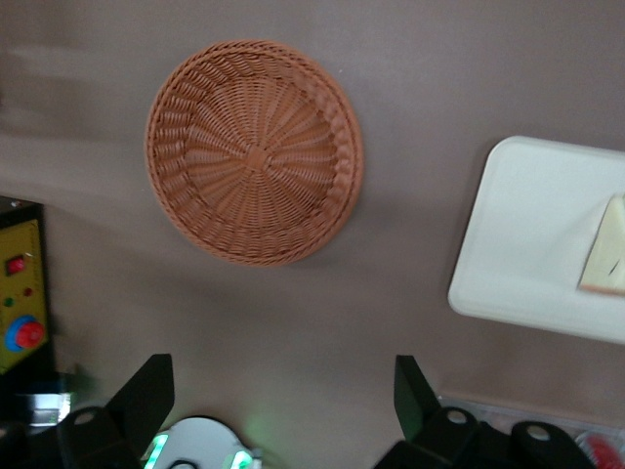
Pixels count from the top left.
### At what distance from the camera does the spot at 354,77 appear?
50.4 centimeters

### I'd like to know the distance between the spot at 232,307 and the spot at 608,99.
60.7 centimeters

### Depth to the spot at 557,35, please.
46.6 centimeters

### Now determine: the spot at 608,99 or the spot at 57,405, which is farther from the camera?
the spot at 57,405

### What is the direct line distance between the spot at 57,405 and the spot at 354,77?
72.0 centimeters

